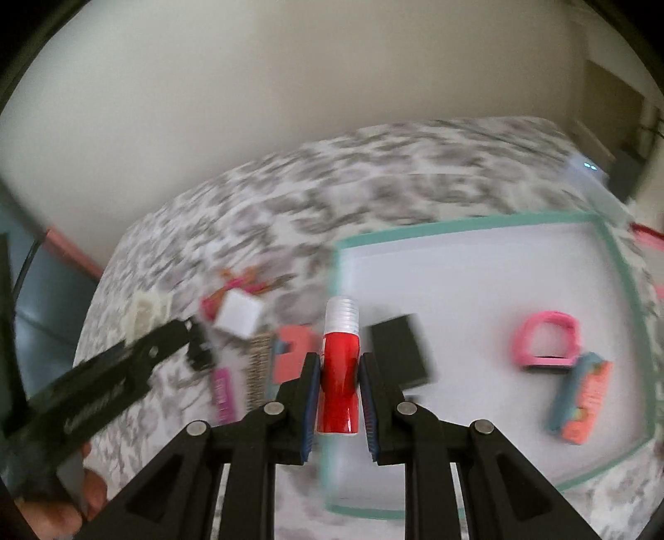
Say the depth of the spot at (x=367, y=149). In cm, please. 34 cm
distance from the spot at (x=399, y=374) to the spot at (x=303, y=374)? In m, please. 0.09 m
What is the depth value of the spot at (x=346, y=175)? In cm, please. 32 cm
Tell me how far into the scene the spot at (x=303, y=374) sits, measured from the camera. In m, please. 0.10 m
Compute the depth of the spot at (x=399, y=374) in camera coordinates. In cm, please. 16 cm
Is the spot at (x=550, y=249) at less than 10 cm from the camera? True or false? false
